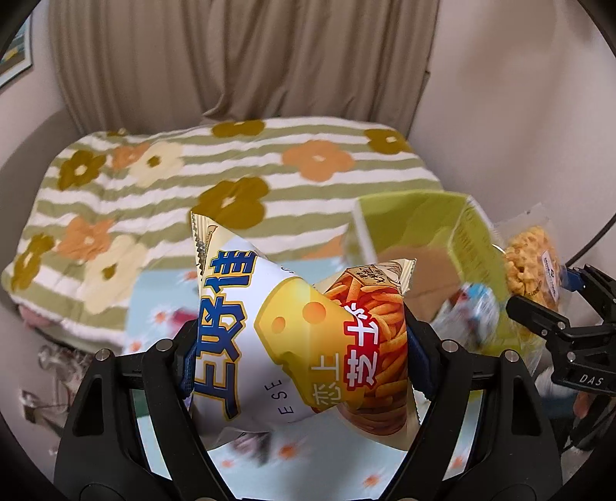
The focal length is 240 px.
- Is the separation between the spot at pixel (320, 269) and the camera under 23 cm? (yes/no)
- no
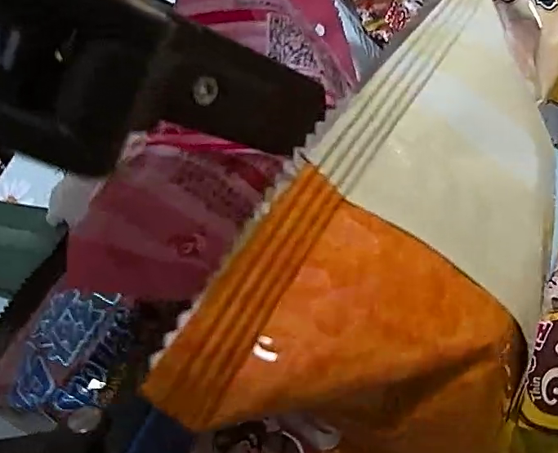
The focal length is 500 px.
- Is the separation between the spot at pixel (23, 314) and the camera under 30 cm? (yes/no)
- yes
